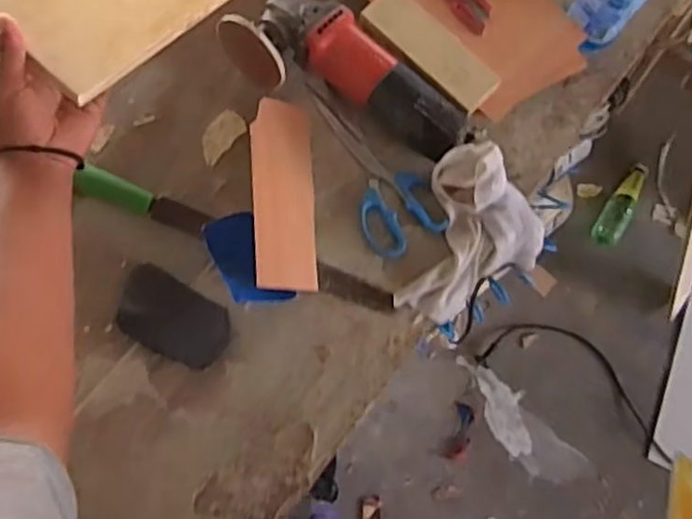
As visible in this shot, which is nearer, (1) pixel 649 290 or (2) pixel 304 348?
(2) pixel 304 348

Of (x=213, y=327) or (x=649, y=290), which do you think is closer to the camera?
(x=213, y=327)

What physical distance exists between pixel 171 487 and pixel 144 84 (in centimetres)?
37.8

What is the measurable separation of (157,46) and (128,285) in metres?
0.227

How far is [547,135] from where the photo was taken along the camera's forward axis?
72.9 cm

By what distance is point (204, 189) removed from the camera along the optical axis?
0.685m

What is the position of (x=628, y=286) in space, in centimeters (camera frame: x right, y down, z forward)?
(60.0, 4.5, 152.1)

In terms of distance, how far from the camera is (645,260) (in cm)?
162.1

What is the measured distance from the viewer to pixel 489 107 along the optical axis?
0.687 m

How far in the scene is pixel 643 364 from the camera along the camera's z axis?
152.8cm

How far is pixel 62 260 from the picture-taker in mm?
509

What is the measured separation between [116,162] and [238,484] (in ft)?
1.061

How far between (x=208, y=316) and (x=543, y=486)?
106.9cm

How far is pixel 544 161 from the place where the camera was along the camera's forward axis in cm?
72.6

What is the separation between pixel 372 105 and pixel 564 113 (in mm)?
217

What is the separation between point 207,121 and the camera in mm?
721

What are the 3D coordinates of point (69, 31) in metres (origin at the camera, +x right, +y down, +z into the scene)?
(-0.220, -0.182, 0.522)

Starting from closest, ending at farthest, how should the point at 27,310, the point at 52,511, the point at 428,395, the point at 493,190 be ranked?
the point at 52,511
the point at 27,310
the point at 493,190
the point at 428,395

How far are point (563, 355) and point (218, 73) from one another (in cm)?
108.0

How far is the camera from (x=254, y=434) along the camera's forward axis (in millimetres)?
650

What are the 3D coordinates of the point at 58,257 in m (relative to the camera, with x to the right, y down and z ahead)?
(-0.209, -0.005, 0.507)

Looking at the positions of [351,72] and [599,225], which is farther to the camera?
[599,225]

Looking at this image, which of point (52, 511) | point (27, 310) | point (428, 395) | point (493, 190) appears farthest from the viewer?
point (428, 395)
